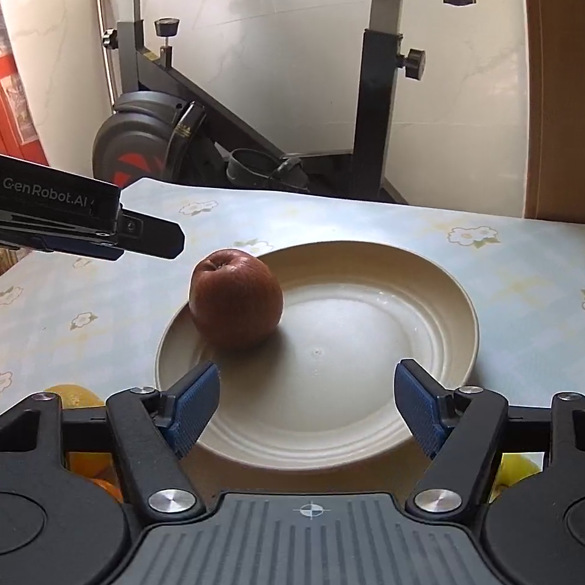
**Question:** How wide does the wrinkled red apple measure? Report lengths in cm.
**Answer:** Roughly 5.9 cm.

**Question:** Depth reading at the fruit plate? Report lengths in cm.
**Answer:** About 25.7 cm.

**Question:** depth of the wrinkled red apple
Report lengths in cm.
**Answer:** That's 27.2 cm.

